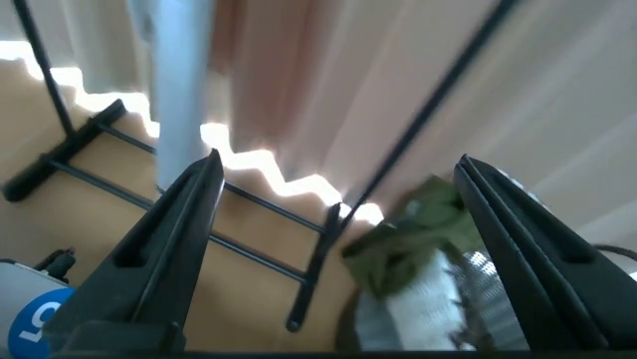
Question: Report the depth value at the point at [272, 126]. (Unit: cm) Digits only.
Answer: 84.2

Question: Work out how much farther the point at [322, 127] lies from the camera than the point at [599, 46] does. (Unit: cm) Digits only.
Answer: 25.3

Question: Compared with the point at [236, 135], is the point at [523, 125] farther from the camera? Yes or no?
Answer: No.

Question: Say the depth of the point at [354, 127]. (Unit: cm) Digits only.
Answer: 75.5

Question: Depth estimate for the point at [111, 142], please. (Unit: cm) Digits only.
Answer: 84.1

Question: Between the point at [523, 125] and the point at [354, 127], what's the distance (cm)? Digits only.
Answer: 35.4

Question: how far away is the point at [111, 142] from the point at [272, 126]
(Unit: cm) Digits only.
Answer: 42.8

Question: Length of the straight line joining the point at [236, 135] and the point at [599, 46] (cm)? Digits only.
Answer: 78.5

